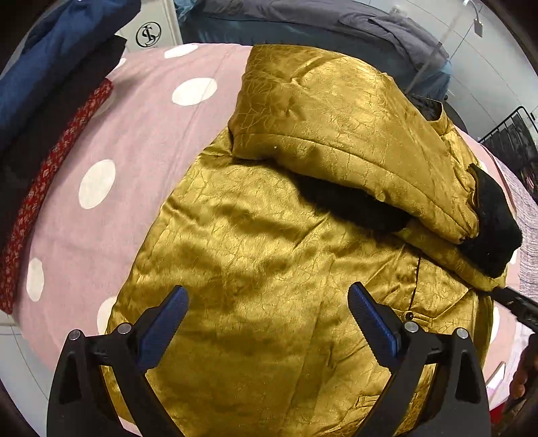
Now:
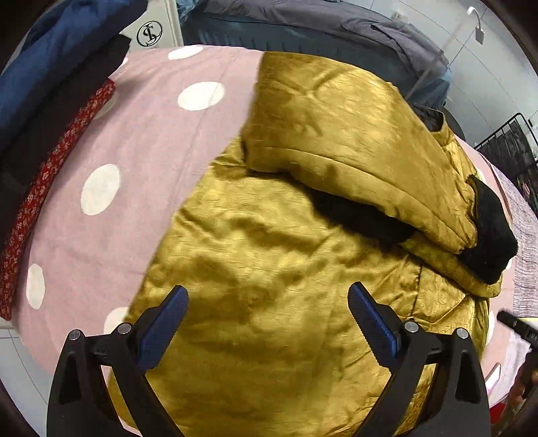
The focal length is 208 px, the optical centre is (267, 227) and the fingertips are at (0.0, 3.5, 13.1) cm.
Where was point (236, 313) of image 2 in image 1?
[220, 302]
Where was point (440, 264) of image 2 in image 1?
[440, 255]
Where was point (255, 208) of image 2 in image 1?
[239, 195]
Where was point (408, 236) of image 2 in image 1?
[403, 224]
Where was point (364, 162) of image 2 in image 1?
[350, 144]
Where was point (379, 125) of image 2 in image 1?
[367, 108]
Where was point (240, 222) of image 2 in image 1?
[225, 209]
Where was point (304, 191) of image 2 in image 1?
[289, 176]
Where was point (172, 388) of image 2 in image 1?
[157, 379]
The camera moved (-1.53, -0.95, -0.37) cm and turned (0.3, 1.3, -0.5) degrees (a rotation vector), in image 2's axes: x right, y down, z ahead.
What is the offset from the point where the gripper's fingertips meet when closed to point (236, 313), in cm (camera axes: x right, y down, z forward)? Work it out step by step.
Same point in image 1: (220, 302)
Lens distortion: small
With the camera's turn undone = (220, 302) rotated by (-0.3, -1.3, 0.5) degrees = (214, 303)
Disparity in x = 214 - 236 = -22 px
Pixels from centre = 214 - 267 = -53 px
Depth = (focal length * move right - pixels from centre * move ahead) / disparity = (208 * (-1.53) - (-53) * (-0.37)) / (-22) = (-318.24 - 19.61) / (-22) = -337.85 / (-22) = 15.4 cm
Right of the camera: about -2.5 cm
Down from the camera: about 6.9 cm
From the fingertips = (right, down, depth) - fingertips = (-2.5, 6.9, 15.4) - (0.0, 3.5, 13.1) = (-2.5, 3.4, 2.3) cm
Would closing now pinch that exact spot? no
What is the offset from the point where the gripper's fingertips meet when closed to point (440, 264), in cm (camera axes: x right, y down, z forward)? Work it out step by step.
Same point in image 1: (440, 255)
Lens distortion: too large to triangulate
Depth: about 17.1 cm
Right of the camera: about 19.5 cm
Down from the camera: about 4.1 cm
From the fingertips = (right, down, depth) - fingertips = (19.5, 4.1, 17.1) - (0.0, 3.5, 13.1) = (19.5, 0.6, 4.0) cm
Would closing now pinch that exact spot? no
